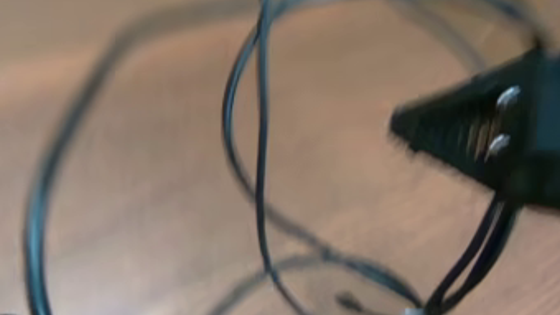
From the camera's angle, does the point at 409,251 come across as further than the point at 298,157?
No

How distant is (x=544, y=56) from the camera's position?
0.23m

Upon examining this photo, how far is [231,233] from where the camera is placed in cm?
56.3

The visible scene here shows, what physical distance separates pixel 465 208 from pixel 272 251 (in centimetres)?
26.9

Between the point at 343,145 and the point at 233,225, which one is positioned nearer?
the point at 233,225

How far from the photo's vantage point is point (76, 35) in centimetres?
67.8

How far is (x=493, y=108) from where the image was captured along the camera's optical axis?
255 mm

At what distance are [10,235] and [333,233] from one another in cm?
33.5

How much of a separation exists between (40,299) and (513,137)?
0.40 meters

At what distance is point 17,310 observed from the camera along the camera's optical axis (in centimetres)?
44.4

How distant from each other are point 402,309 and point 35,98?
471 mm

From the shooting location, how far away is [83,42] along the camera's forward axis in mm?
687

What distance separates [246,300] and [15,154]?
0.29 m

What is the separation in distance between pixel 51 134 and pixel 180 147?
0.476 ft

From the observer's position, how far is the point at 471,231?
66.6cm

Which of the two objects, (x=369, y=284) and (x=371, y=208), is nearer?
(x=369, y=284)

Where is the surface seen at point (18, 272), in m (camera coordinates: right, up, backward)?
(-0.238, -0.105, -0.466)

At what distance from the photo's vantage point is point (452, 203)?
2.252 feet

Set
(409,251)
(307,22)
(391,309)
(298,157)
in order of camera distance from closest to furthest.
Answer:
(391,309) < (409,251) < (298,157) < (307,22)

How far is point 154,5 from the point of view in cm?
72.4

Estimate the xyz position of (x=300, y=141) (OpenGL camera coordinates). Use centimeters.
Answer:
(2.4, 2.1, -68.2)

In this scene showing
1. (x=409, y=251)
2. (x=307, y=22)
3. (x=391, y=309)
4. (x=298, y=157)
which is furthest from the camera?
(x=307, y=22)

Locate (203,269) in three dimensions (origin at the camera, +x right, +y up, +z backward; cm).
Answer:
(-7.7, -11.1, -52.5)
